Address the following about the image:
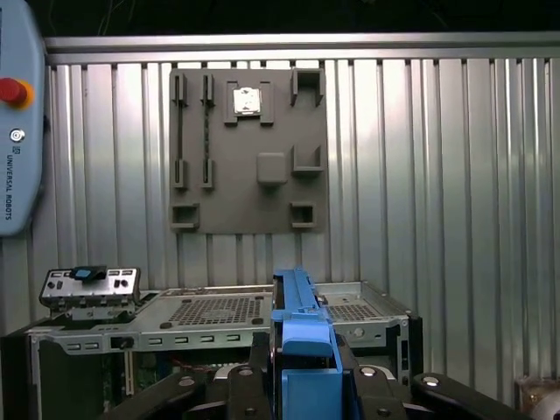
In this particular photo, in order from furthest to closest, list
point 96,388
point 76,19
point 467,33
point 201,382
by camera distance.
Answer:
1. point 76,19
2. point 467,33
3. point 96,388
4. point 201,382

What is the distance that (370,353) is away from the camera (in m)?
0.311

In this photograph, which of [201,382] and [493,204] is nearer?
[201,382]

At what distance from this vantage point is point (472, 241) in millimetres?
481

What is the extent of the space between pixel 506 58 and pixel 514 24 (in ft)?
3.848

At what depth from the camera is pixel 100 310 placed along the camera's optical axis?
0.336 meters

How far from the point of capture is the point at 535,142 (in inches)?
19.08

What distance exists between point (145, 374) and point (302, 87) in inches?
16.88

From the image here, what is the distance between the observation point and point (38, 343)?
29.4cm

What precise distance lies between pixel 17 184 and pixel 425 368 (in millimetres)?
587

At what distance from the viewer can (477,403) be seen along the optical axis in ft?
0.310

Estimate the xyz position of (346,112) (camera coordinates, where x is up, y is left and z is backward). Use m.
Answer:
(0.140, -0.090, -0.473)

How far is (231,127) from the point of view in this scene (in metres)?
0.457

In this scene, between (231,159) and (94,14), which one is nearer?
(231,159)

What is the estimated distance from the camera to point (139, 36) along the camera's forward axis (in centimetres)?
46.0

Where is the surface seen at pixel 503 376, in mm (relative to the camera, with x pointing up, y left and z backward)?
(-229, -316, -483)

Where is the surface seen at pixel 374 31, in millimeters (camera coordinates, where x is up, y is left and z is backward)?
(703, -365, -1320)

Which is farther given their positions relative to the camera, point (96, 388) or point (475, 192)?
point (475, 192)

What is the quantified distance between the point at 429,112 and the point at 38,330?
51.9 cm

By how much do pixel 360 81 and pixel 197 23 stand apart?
42.04 inches

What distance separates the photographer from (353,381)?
105 mm

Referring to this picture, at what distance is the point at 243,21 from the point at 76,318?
1275mm

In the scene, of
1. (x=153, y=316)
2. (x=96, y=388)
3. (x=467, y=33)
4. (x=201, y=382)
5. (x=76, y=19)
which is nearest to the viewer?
(x=201, y=382)
